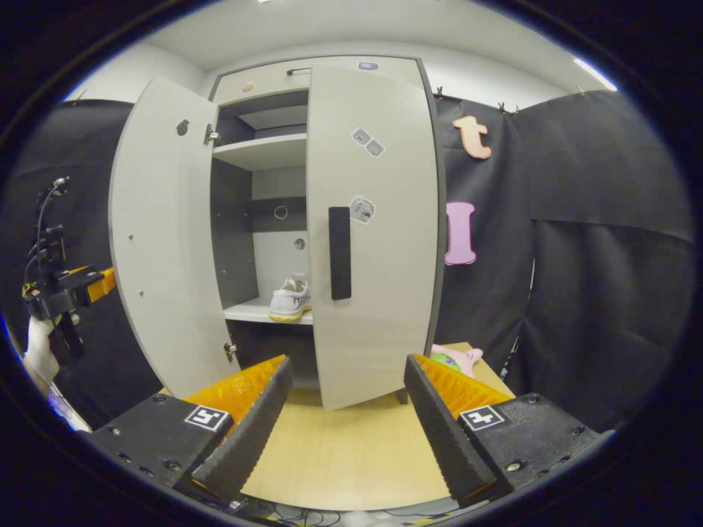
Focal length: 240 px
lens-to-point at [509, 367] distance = 42.3 inches.
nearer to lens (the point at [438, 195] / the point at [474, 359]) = The point at [438, 195].
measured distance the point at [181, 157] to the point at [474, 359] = 42.1 inches.
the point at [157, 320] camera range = 10.6 inches.
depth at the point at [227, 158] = 18.2 inches.
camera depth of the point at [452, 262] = 39.0 inches.
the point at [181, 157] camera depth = 11.9 inches.
